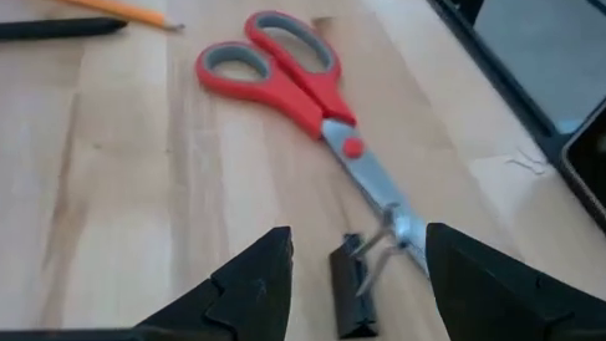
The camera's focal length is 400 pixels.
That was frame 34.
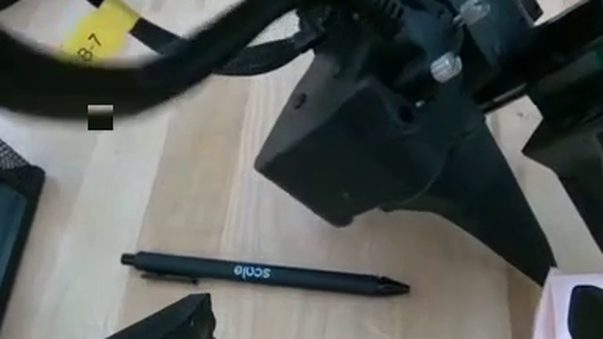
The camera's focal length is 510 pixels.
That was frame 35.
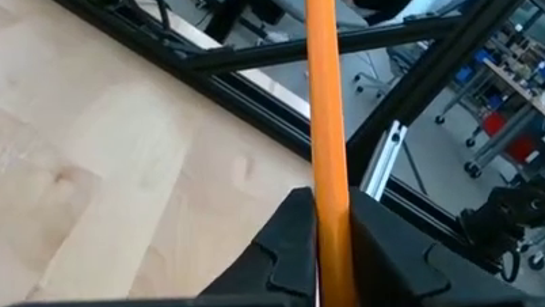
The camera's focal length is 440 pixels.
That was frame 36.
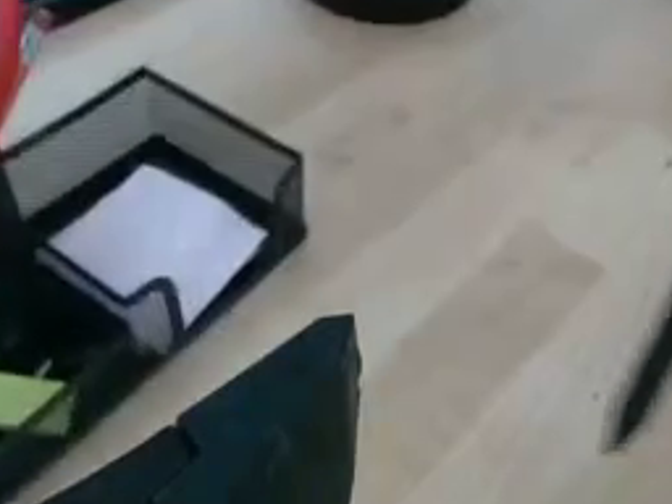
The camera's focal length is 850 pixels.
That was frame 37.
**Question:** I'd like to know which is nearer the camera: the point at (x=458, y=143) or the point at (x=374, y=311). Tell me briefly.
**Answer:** the point at (x=374, y=311)

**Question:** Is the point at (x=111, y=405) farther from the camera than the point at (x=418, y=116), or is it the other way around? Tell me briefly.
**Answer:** I'd go with the point at (x=418, y=116).

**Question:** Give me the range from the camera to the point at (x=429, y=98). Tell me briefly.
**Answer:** I'd estimate 49.3 centimeters.

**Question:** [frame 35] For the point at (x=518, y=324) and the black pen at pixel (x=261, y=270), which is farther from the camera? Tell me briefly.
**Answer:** The black pen at pixel (x=261, y=270) lies farther out.

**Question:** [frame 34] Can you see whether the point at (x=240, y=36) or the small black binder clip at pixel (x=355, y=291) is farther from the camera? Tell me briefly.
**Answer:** It's the point at (x=240, y=36).

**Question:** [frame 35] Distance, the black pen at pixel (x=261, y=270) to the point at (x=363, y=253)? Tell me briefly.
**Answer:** About 4.9 centimeters, straight-line.

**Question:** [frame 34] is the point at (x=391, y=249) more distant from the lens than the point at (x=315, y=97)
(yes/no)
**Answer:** no

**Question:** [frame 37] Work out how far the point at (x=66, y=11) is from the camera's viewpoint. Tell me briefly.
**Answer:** Approximately 53.1 centimeters.

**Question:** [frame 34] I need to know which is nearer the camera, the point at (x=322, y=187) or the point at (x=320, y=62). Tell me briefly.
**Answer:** The point at (x=322, y=187).

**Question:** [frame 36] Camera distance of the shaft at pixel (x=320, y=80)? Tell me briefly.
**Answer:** Maybe 10.0 centimeters.

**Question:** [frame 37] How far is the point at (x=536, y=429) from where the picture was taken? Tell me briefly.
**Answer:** Looks like 35.0 centimeters.

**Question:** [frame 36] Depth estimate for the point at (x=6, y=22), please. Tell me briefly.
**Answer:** 38.3 centimeters from the camera.

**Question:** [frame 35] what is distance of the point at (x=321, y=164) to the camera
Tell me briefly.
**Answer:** Roughly 15.0 centimeters from the viewpoint.

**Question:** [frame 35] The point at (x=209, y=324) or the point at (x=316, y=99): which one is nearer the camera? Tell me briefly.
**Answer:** Should be the point at (x=209, y=324).

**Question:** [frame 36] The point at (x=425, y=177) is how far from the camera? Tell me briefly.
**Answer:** Maybe 346.0 centimeters.

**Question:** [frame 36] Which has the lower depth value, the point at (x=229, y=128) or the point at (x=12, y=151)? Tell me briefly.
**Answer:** Going with the point at (x=12, y=151).

